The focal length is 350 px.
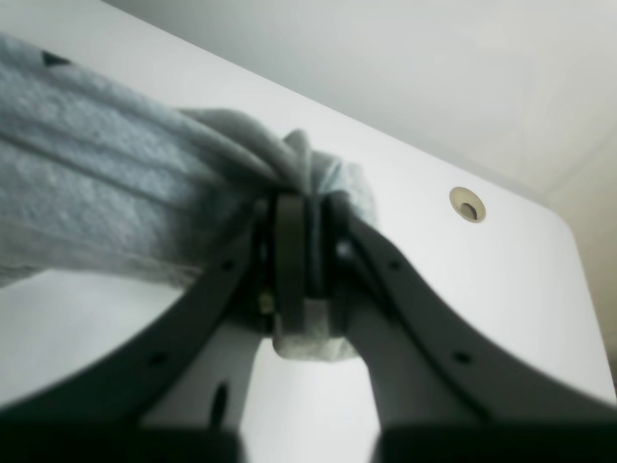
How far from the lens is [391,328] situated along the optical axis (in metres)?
0.072

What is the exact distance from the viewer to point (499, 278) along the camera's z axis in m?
0.505

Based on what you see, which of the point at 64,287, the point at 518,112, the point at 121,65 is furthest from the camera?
the point at 518,112

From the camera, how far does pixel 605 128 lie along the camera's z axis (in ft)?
1.943

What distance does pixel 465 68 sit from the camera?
21.78 inches

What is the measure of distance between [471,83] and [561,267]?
335 mm

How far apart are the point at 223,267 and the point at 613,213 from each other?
933 mm

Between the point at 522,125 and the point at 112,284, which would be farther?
the point at 522,125

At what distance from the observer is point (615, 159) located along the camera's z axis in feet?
2.078

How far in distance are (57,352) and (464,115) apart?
65.4 centimetres

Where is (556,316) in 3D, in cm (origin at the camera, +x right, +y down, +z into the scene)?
(36.2, 12.4, 50.9)

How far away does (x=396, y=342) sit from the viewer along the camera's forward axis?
71mm

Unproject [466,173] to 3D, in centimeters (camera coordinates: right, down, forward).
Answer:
(27.0, -9.8, 60.0)

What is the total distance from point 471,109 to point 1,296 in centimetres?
67.3

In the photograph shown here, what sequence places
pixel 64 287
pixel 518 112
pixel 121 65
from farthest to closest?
1. pixel 518 112
2. pixel 121 65
3. pixel 64 287

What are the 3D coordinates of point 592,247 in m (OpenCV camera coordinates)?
(0.680, 0.038, 0.831)

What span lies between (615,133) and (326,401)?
0.663 meters

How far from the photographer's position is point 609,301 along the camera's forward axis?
1.006 meters

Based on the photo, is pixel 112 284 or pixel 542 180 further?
pixel 542 180

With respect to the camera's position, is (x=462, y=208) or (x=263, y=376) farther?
(x=462, y=208)

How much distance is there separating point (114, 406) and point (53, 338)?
302 mm

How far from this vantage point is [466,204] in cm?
56.2

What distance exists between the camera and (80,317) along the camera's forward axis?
11.68 inches
